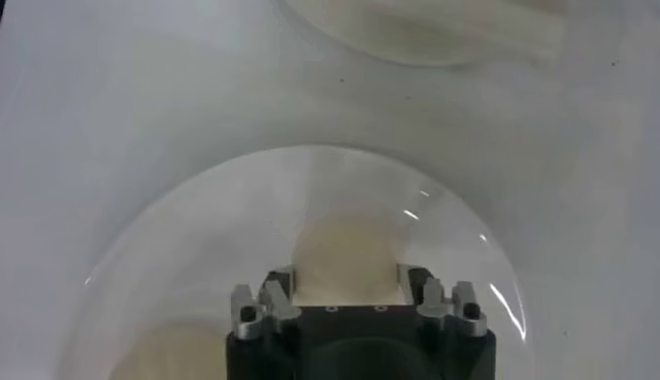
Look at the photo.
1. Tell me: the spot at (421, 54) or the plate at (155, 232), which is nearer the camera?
plate at (155, 232)
